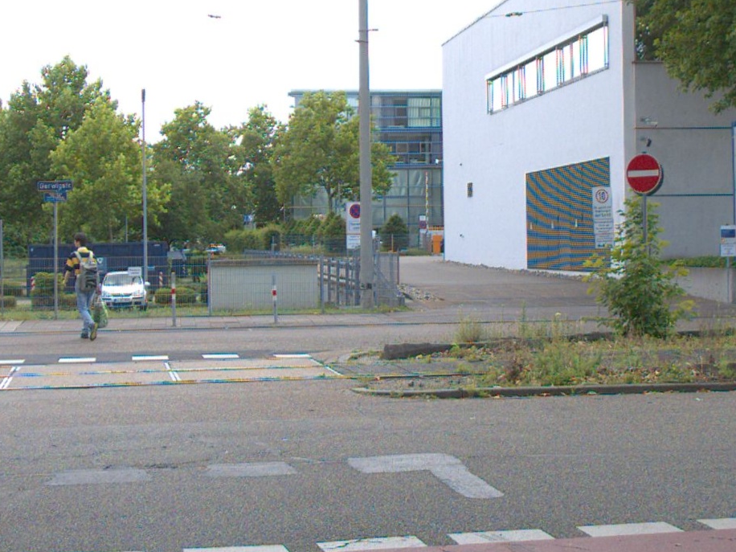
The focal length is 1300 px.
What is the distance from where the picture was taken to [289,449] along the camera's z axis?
9691 mm

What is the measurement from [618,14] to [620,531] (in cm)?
3245

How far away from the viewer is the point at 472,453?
9.33m

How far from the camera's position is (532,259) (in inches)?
1852

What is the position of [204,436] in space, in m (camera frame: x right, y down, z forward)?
(-1.31, 1.23, 10.38)

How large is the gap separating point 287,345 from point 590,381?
8.13m

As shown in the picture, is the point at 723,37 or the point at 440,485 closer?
the point at 440,485

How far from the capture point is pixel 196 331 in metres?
24.4

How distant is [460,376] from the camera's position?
15608mm

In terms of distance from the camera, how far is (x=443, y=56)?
198ft

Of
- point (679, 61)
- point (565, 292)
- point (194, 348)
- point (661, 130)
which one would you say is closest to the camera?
point (194, 348)

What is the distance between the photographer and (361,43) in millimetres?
30285

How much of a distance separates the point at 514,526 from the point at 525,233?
41108 mm

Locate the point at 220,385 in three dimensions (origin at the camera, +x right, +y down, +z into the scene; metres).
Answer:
(-1.68, 1.19, 14.73)

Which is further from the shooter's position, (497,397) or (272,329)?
(272,329)

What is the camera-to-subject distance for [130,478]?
847 cm

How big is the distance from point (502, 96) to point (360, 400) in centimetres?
3837

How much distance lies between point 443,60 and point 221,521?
178ft

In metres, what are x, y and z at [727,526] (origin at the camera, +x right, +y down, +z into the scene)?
(1.92, 1.28, 7.03)

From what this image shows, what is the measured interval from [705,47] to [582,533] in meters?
25.2

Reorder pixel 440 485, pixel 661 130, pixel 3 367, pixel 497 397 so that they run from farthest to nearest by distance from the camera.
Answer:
pixel 661 130 → pixel 3 367 → pixel 497 397 → pixel 440 485

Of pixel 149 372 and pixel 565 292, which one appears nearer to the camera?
pixel 149 372

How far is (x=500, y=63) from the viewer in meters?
50.4
